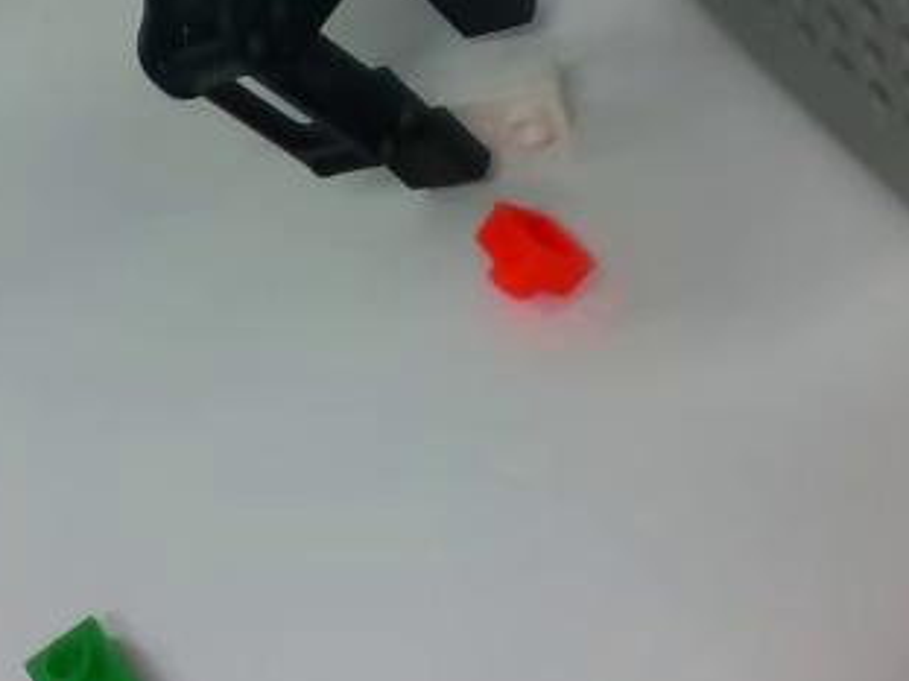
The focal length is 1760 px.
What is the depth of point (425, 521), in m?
0.326
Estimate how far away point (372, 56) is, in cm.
40.8
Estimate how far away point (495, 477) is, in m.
0.327
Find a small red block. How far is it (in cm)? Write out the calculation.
Location: (542, 261)
Edges: (487, 222), (571, 290)
Apparent span = √((571 − 487)² + (290 − 222)²) = 108 px
True span ≈ 2.1 cm
Distance from the camera = focal length × true span / apparent span = 1760 × 2.1 / 108 = 34.2 cm
